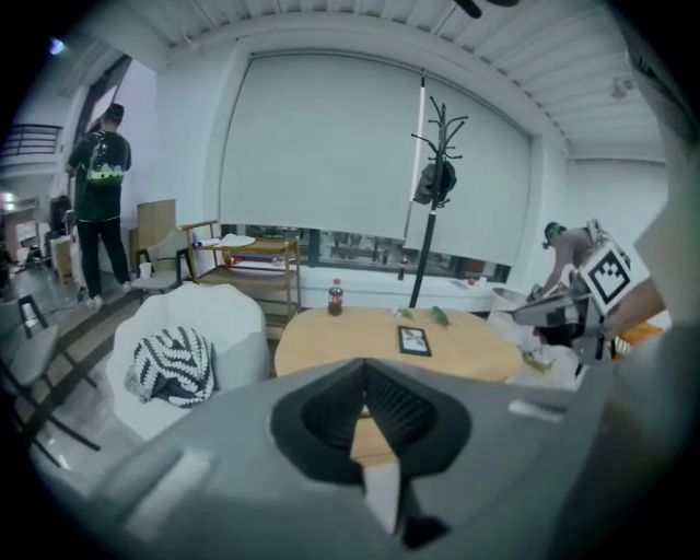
Camera distance of the spot at pixel (392,231)? Spell it out.
One thousand three hundred ninety-one millimetres
Where in the image can you see any table?
(461,353)
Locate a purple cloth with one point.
Not visible
